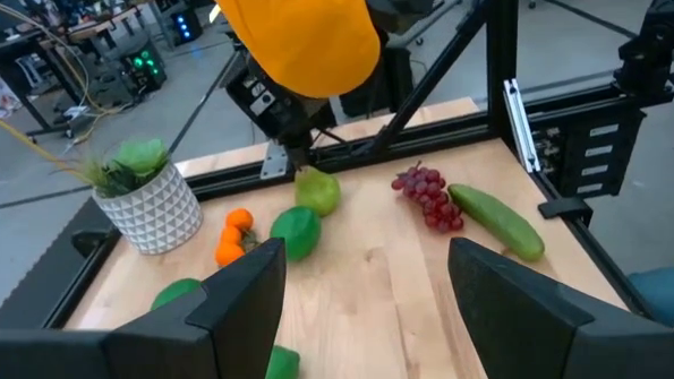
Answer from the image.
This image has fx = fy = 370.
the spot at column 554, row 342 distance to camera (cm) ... 6
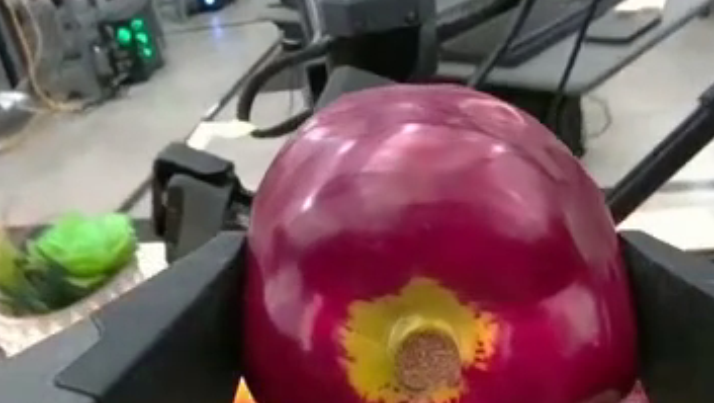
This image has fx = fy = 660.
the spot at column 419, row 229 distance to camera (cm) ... 8
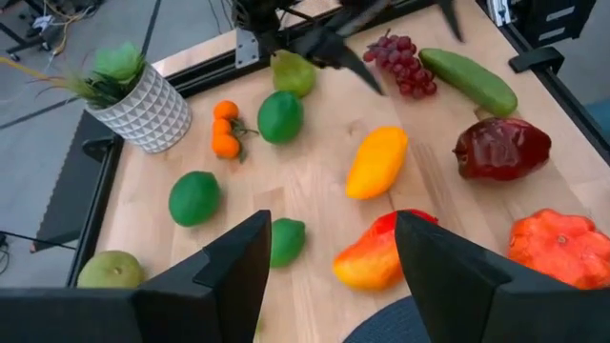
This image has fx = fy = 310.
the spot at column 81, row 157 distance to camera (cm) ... 219
